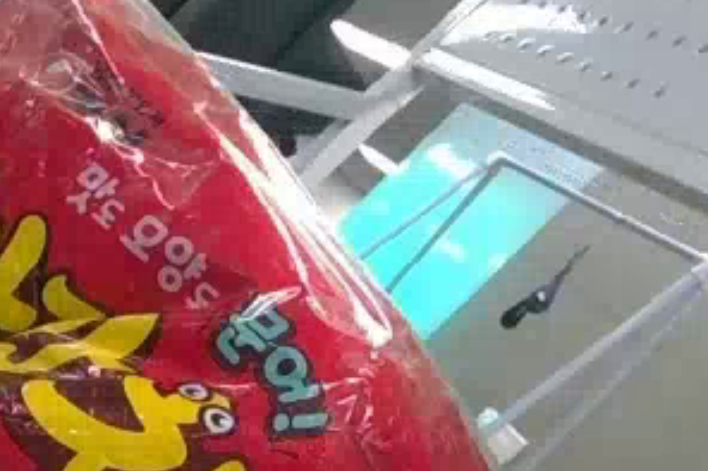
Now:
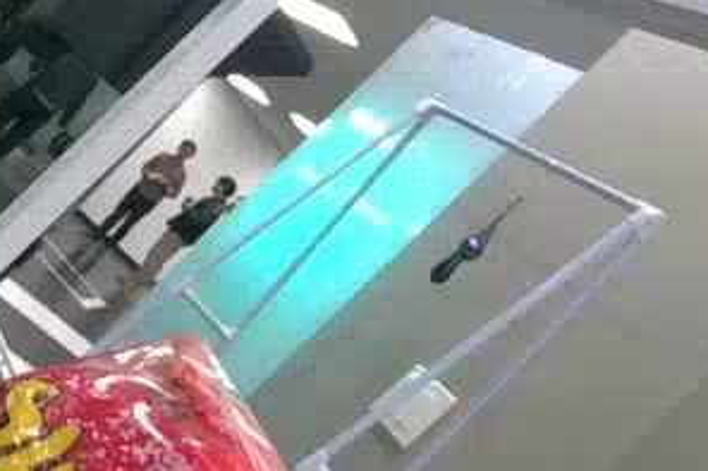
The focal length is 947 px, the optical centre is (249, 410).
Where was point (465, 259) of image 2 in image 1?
[531, 310]
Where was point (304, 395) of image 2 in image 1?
hidden
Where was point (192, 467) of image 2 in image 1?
moved
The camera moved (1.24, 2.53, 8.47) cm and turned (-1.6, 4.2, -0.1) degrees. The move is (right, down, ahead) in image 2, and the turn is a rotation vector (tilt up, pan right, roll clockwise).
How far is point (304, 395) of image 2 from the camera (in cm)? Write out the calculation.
Match in image 1: hidden, so can't triangulate
Estimated depth ≈ 177.3 cm
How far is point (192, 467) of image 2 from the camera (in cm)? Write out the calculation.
Match in image 1: it moved, so can't triangulate
Estimated depth ≈ 22.0 cm
